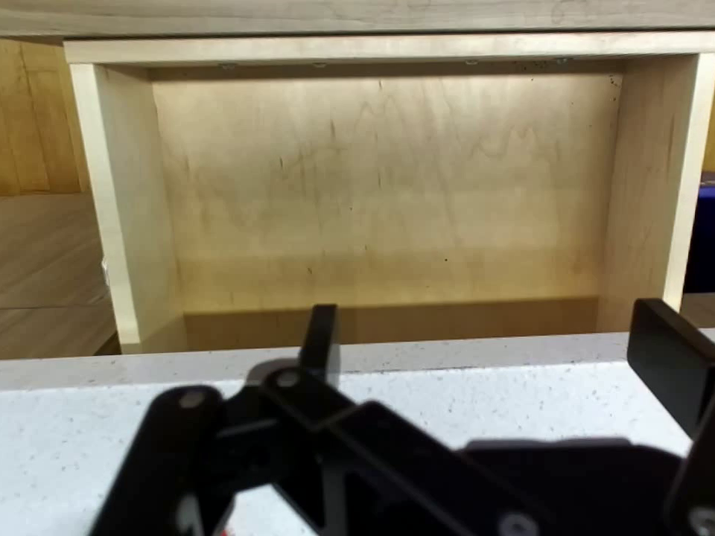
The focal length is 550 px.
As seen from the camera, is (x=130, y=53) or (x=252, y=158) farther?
(x=252, y=158)

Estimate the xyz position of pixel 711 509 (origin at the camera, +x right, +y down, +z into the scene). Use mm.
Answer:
(47, 32, 70)

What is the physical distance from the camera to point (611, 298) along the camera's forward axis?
0.427 metres

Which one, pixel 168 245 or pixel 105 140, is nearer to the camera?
pixel 105 140

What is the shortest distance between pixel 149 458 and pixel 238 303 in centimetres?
35.4

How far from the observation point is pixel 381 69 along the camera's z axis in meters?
0.395

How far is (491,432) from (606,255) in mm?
206

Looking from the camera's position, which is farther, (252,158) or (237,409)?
(252,158)

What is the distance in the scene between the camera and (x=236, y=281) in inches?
17.24

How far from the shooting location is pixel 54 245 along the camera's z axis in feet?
2.151

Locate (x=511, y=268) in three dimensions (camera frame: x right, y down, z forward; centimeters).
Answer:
(12.5, 0.0, 44.0)

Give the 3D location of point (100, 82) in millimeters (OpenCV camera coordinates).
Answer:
(-147, -107, 320)

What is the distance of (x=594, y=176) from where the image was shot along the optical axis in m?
0.416

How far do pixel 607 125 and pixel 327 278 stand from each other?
9.66 inches

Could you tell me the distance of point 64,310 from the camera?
46.3 centimetres

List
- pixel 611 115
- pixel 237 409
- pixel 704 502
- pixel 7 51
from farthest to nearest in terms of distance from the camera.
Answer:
pixel 7 51
pixel 611 115
pixel 237 409
pixel 704 502

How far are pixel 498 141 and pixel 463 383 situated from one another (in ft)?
0.662

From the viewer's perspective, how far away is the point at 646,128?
369 mm

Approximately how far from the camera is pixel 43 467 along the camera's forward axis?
0.302 metres

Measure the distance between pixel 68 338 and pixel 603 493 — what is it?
40.9 cm

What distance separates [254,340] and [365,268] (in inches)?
4.24

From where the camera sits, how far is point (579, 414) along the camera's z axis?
302mm

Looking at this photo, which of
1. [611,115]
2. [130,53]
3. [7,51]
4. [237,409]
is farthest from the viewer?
[7,51]
